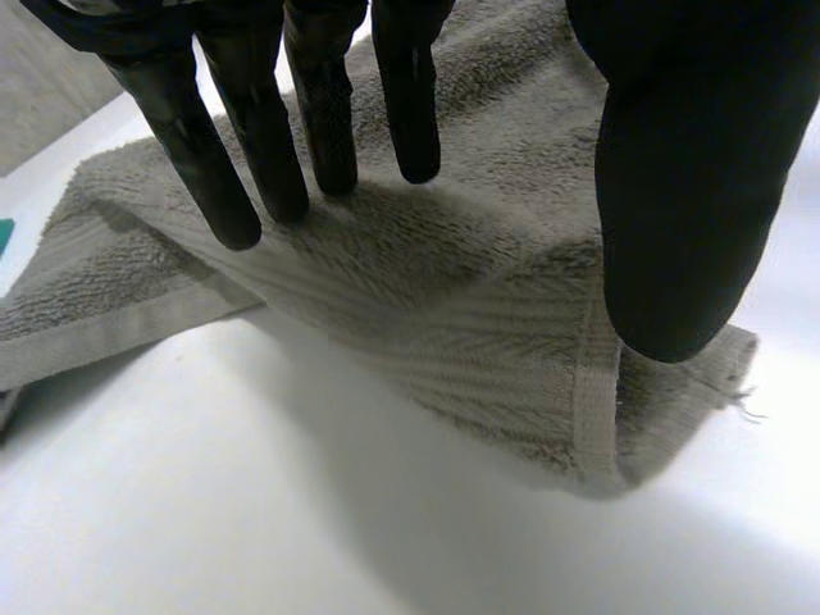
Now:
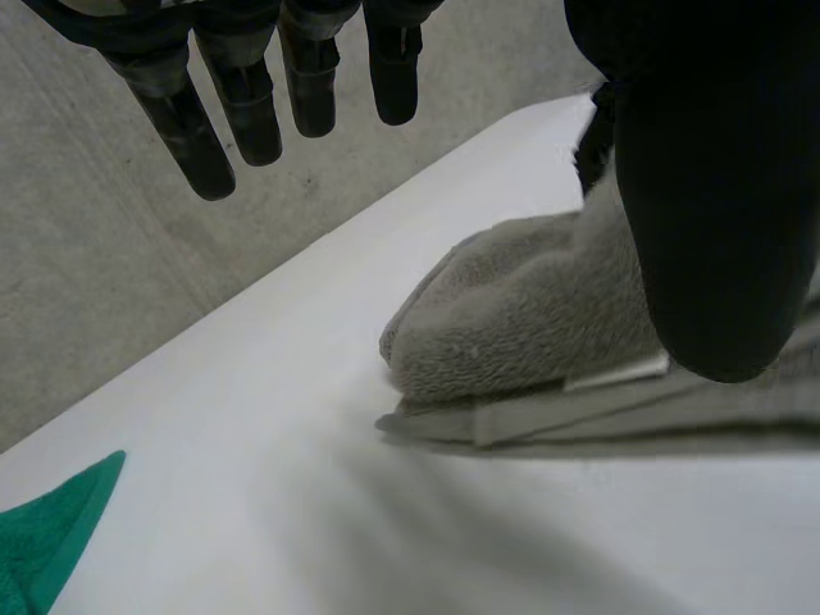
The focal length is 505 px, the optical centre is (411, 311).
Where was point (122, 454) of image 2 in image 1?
[11, 221]
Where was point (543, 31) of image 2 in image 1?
out of view
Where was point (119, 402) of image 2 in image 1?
[4, 196]
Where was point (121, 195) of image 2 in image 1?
out of view
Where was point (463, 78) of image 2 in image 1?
out of view
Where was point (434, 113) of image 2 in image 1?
out of view
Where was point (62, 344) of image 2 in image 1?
out of view
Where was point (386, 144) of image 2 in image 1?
out of view
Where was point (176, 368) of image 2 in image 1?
[59, 160]
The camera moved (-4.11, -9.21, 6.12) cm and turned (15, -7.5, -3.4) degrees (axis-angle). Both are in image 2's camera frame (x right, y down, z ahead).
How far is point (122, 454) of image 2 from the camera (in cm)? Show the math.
Match in image 1: (11, 221)
Lens distortion: small
Without the rotation = (11, 221) rotated by (-15, 7.5, 3.4) degrees = (116, 337)
Shift in y = 337 − 454 = -117 px
Pixels from centre = 337 − 311 = 26 px
Depth = (focal length × move down − pixels from centre × move ahead) / shift = (505 × (-9.21) − 26 × 6.12) / (-117) = (-4651.05 − 159.12) / (-117) = -4810.17 / (-117) = 41.1 cm
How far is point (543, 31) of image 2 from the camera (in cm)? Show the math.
Match in image 1: out of view, so can't triangulate
Depth by eye ≈ 94.8 cm
